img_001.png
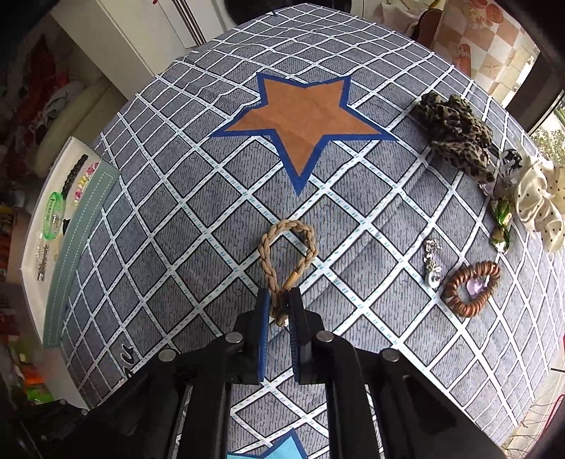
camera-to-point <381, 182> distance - 152 mm
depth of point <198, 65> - 225 mm
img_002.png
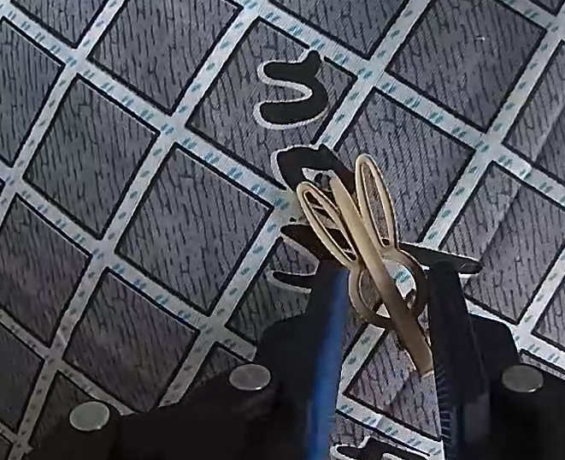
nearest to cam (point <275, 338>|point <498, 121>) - point <275, 338>
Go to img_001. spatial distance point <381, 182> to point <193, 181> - 159 mm
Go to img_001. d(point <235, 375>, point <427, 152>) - 215 mm
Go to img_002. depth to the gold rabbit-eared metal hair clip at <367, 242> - 147 mm
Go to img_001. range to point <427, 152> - 150 mm
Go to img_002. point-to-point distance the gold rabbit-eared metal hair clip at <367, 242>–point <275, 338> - 57 mm
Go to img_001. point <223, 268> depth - 157 mm
